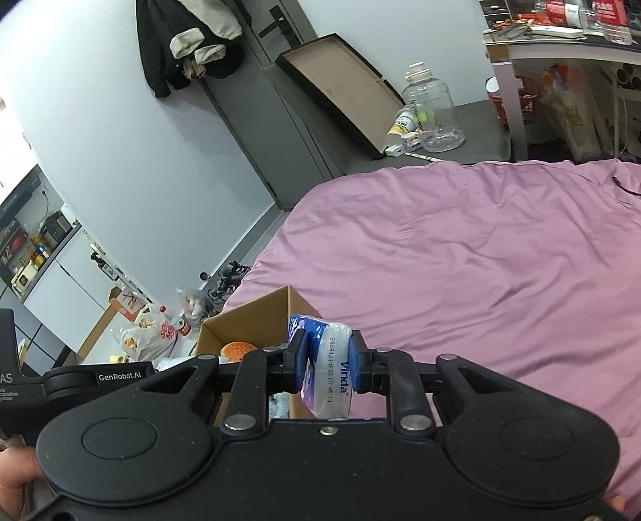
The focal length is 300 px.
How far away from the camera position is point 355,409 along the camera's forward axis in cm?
29.6

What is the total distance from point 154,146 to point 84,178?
0.39 meters

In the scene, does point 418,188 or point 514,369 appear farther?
point 418,188

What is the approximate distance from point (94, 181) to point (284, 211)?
1.14 m

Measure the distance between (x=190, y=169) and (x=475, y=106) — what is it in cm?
131.6

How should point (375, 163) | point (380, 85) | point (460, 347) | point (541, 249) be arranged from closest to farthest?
point (460, 347), point (541, 249), point (375, 163), point (380, 85)

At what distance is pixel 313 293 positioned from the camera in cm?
47.8

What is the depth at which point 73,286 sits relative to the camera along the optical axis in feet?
5.64

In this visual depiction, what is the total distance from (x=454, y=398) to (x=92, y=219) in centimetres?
145.4

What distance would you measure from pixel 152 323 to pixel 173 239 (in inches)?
17.23

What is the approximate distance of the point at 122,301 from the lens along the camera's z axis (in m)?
1.54

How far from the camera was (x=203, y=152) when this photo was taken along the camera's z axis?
1.40 metres

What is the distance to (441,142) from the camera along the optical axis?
0.66 metres

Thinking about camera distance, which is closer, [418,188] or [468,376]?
[468,376]

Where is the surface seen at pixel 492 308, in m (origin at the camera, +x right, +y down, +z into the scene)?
(0.186, 0.051, 0.304)

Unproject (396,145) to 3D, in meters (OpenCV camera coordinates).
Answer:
(0.185, -0.326, 0.767)

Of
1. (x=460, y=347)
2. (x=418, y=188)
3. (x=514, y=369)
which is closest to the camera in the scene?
(x=514, y=369)

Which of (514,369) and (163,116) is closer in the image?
(514,369)

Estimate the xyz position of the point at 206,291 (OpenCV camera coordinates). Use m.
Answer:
(-0.606, 0.136, 1.396)

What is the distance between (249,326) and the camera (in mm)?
401

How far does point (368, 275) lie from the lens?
44.9 centimetres

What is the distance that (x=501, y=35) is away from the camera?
0.36 meters

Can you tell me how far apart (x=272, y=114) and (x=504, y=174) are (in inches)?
46.42
